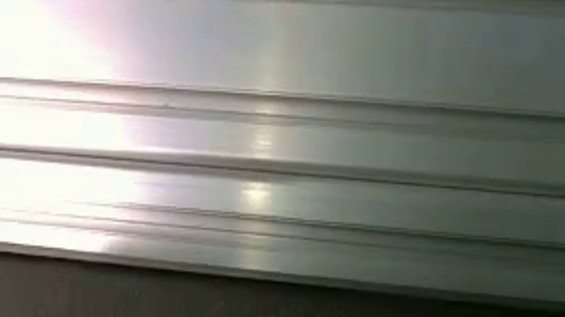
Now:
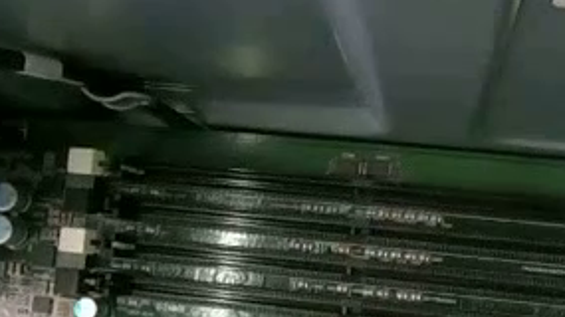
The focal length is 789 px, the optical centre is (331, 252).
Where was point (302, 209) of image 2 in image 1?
out of view
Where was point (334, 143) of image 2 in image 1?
out of view
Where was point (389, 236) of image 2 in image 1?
out of view
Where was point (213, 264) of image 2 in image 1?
out of view
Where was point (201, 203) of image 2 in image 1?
out of view
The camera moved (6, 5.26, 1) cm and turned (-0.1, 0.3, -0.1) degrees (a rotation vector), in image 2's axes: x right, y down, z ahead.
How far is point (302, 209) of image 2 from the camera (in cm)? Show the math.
Same point in image 1: out of view, so can't triangulate
Depth by eye ≈ 20.6 cm
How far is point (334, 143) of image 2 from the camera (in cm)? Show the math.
Same point in image 1: out of view, so can't triangulate
Depth by eye ≈ 20.6 cm
